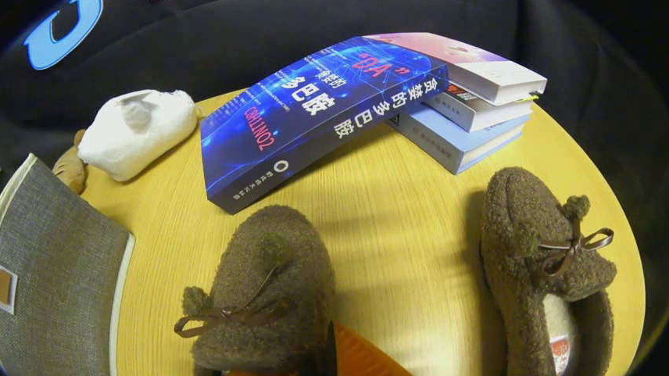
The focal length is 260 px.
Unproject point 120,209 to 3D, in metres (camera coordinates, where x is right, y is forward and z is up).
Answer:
(-0.303, 0.271, -0.022)

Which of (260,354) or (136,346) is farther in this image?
(136,346)

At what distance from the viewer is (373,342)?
0.139m

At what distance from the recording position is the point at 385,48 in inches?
10.40

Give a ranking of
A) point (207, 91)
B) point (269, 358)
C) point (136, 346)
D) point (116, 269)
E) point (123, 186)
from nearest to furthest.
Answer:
point (269, 358), point (136, 346), point (116, 269), point (123, 186), point (207, 91)

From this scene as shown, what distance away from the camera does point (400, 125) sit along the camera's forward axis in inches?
11.42

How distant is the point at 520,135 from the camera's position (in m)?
0.286

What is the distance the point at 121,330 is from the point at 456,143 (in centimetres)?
39.8

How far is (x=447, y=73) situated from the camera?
8.68 inches

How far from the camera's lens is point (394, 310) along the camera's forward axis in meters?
0.156

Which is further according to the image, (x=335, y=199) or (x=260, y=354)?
(x=335, y=199)

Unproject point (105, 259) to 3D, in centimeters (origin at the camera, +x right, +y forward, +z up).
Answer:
(-24.2, 18.0, -7.4)

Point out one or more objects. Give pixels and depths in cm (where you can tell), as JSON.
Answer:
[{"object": "grey fabric box", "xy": [56, 291]}, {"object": "pale wooden table", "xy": [391, 244], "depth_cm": 19.8}, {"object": "blue book", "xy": [315, 120], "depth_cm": 21.6}, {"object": "white soft toy", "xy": [138, 131], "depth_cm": 26.2}]

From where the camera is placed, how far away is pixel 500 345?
0.118 meters

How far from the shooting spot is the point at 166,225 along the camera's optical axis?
244 millimetres

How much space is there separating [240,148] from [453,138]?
0.207 metres

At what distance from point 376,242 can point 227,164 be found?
156 millimetres

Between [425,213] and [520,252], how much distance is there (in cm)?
10.5
